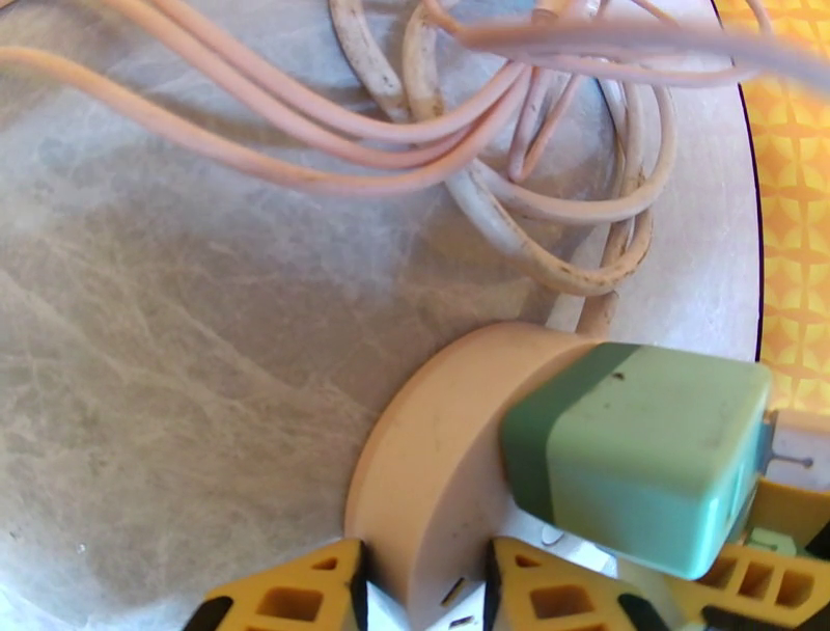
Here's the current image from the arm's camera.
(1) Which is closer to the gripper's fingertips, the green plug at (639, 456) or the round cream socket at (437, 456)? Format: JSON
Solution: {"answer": "round cream socket"}
